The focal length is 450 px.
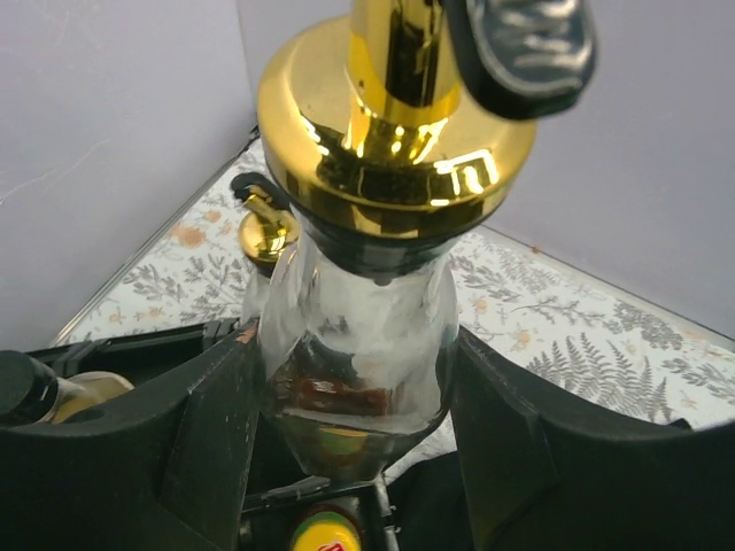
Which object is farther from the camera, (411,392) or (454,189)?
(411,392)

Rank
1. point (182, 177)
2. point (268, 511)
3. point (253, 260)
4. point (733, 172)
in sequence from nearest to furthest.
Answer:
point (253, 260), point (268, 511), point (733, 172), point (182, 177)

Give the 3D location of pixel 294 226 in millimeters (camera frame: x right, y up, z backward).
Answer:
(-32, 26, -224)

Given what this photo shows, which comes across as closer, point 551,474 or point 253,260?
point 551,474

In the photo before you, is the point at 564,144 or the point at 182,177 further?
the point at 182,177

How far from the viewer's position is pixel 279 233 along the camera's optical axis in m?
0.22

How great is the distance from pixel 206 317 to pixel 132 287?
0.09m

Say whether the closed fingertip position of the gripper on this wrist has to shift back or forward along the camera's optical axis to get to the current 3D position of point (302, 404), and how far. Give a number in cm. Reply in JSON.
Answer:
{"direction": "back", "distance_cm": 2.7}

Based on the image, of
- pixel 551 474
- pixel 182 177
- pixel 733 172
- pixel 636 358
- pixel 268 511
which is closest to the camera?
pixel 551 474

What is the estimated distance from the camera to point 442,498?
376 mm

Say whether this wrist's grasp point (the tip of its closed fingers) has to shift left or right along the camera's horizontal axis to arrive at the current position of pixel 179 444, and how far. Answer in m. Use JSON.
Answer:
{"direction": "left", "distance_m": 0.031}

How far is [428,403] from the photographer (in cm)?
12.5

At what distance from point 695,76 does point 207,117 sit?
51.0cm

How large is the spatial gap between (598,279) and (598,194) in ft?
0.41

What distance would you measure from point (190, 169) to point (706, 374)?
657 mm

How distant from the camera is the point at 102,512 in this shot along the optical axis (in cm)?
6.0

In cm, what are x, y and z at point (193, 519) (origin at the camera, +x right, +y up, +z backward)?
(-3.2, -4.7, -8.7)

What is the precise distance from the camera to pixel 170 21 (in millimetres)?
449

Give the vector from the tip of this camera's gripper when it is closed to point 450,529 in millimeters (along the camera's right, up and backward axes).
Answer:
(78, -190, -222)

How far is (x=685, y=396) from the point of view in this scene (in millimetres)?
476

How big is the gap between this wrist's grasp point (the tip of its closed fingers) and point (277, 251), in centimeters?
8.8

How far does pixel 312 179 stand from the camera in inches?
2.69

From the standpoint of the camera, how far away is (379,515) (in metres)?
0.33

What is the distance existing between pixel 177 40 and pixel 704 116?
50.6cm

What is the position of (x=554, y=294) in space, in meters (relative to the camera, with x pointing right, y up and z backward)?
(0.231, -0.017, -0.530)

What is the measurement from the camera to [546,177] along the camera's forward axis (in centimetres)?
49.9

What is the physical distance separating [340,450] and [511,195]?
476 mm
